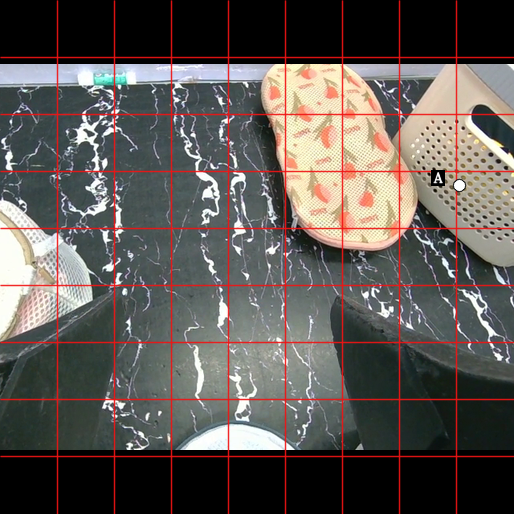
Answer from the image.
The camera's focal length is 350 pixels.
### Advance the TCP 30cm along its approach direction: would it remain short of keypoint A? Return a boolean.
False

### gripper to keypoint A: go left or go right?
Right

